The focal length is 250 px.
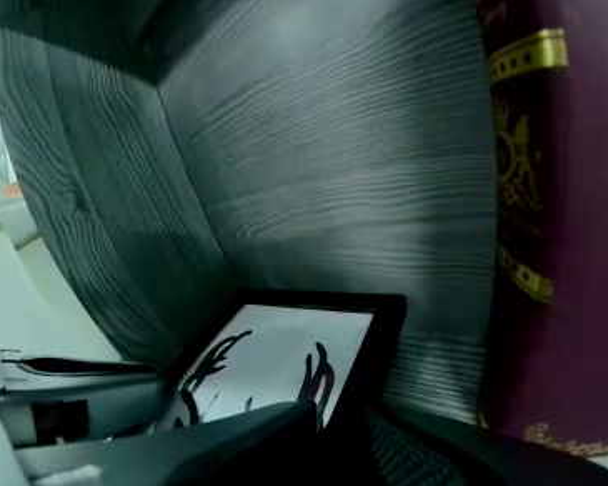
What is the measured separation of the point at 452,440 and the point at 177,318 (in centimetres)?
23.0

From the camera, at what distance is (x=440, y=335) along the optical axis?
0.139 m

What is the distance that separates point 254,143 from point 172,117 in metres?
0.104

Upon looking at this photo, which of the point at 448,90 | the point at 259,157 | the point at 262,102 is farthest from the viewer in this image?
the point at 259,157

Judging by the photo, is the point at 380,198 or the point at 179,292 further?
the point at 179,292

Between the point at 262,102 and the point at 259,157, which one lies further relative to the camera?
the point at 259,157

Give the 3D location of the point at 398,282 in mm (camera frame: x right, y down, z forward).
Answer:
(58, 23, 145)

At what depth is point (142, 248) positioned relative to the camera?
199 mm

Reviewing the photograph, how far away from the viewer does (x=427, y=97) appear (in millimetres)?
96

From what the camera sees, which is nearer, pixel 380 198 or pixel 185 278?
pixel 380 198

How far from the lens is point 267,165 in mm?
171

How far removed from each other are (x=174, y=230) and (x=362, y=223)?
168 millimetres

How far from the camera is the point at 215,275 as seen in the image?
25.0 centimetres

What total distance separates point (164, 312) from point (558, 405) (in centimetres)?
26.3

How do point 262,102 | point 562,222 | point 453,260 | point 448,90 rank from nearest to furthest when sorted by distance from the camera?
1. point 562,222
2. point 448,90
3. point 453,260
4. point 262,102

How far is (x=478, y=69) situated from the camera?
0.256 feet

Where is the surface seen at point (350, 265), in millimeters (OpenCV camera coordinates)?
(31, 15, 164)

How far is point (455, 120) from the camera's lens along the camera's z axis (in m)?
0.093

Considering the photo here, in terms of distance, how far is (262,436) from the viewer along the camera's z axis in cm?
6.4

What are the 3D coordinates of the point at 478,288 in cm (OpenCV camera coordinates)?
(9.3, 2.2, 11.4)

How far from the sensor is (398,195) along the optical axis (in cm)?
12.4

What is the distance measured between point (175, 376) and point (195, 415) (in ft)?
0.114

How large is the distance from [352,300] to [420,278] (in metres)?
0.044
